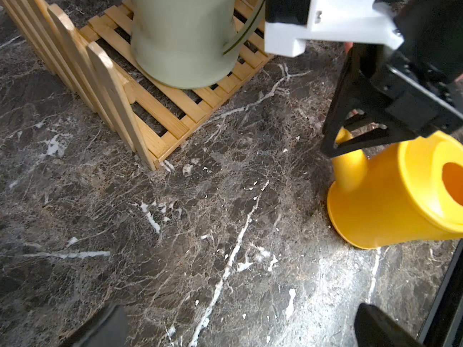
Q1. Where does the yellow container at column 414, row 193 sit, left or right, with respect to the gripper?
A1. right

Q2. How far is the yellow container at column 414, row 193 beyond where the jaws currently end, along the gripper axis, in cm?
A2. ~11.2 centimeters

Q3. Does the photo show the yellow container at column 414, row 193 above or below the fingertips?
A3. above

